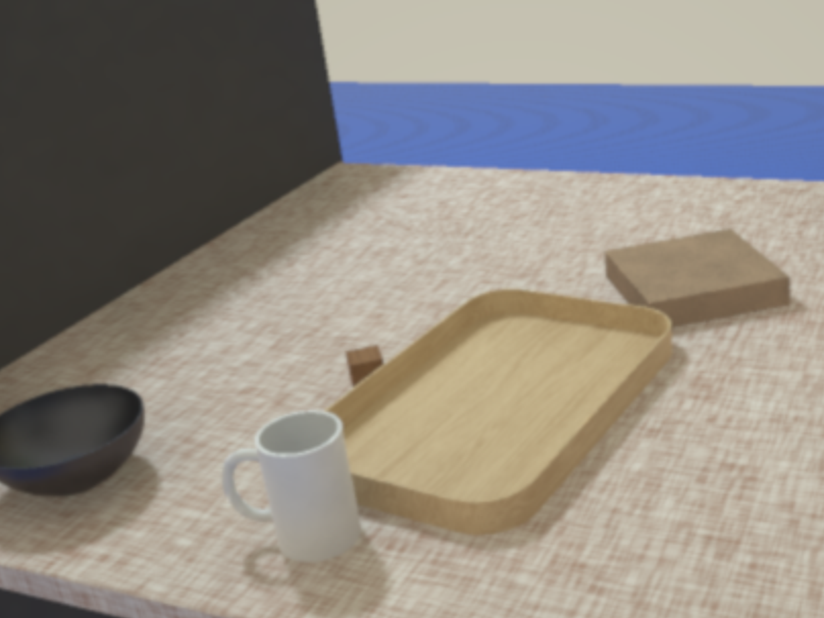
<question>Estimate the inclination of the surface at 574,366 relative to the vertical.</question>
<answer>90°.</answer>
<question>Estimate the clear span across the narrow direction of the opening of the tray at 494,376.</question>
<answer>24 cm.</answer>
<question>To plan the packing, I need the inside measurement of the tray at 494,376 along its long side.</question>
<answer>37 cm.</answer>
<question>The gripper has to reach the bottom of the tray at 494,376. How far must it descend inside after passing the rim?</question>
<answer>3 cm.</answer>
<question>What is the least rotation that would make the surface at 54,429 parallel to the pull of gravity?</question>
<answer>39°.</answer>
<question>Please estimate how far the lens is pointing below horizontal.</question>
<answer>24°.</answer>
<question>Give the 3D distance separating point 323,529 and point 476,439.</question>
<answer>20 cm.</answer>
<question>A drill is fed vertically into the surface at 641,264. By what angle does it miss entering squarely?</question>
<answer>0°.</answer>
